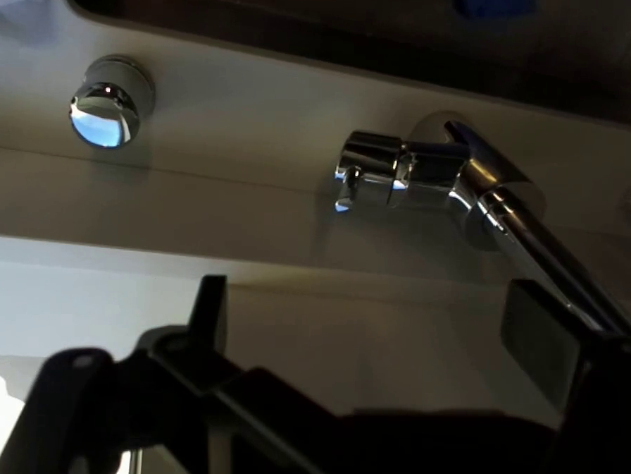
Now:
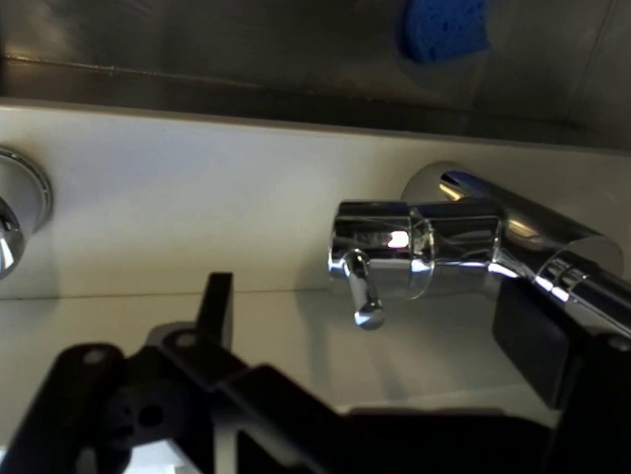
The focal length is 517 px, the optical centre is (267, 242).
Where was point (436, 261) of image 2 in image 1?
[411, 183]
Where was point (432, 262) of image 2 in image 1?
[408, 183]
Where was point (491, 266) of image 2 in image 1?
[451, 192]
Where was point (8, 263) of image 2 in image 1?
[126, 138]
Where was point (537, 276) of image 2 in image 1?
[479, 202]
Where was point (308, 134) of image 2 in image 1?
[342, 75]
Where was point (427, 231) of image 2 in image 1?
[411, 161]
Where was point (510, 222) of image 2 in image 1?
[470, 163]
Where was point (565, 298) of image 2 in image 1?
[495, 224]
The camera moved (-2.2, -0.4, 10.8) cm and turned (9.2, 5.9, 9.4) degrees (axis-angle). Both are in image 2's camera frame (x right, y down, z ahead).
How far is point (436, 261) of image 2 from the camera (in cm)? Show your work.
Match in image 1: (411, 183)
Lens distortion: small
Without the rotation = (411, 183) rotated by (-9.2, -5.9, -9.4) degrees = (350, 249)
Parallax in x = 350 - 436 = -86 px
Pixels from centre = 350 - 267 = 83 px
Depth = (focal length · move right - pixels from centre · move ahead) / parallax = (517 · (-2.2) - 83 · 10.8) / (-86) = (-1137.4 - 896.4) / (-86) = -2033.8 / (-86) = 23.6 cm
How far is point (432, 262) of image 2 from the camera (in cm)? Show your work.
Match in image 1: (408, 183)
Lens distortion: small
Without the rotation = (408, 183) rotated by (-9.2, -5.9, -9.4) degrees = (347, 249)
Parallax in x = 347 - 432 = -85 px
Pixels from centre = 347 - 267 = 80 px
Depth = (focal length · move right - pixels from centre · move ahead) / parallax = (517 · (-2.2) - 80 · 10.8) / (-85) = (-1137.4 - 864) / (-85) = -2001.4 / (-85) = 23.5 cm
